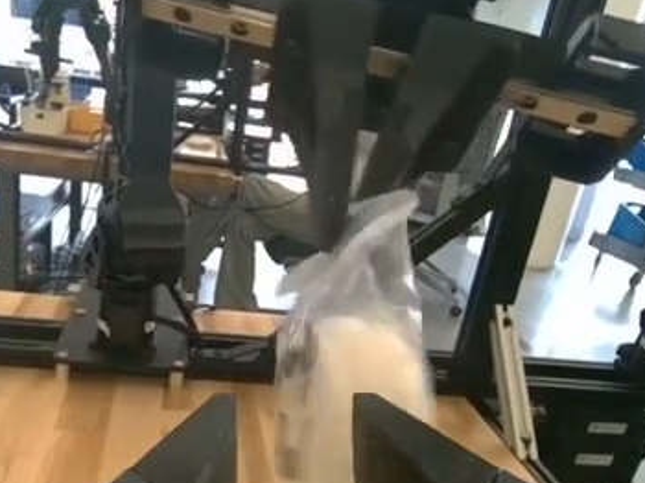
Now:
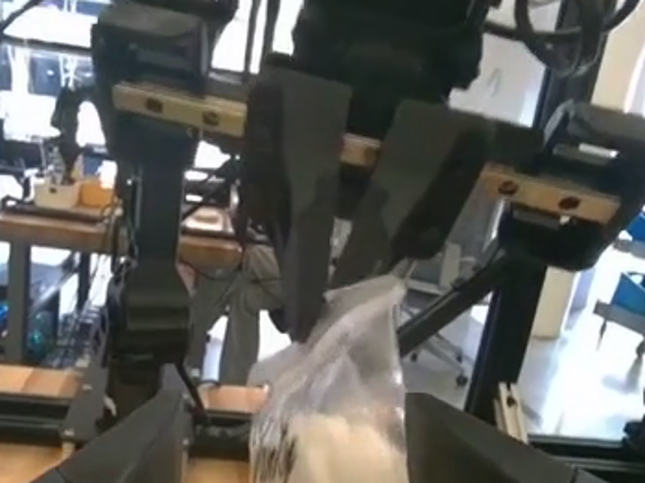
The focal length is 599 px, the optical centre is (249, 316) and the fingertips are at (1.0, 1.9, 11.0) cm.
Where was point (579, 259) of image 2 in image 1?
[592, 171]
